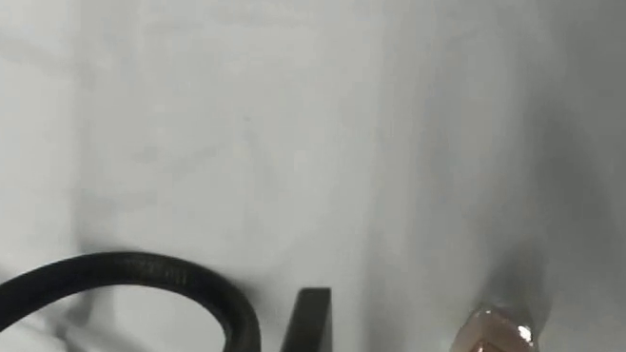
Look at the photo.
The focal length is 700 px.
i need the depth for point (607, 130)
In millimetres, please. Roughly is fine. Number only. 250
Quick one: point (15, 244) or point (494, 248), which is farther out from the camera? point (15, 244)
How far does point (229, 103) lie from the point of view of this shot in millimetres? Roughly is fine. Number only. 288
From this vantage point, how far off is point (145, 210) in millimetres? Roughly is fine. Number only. 303
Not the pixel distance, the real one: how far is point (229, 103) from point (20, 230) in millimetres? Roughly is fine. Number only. 112
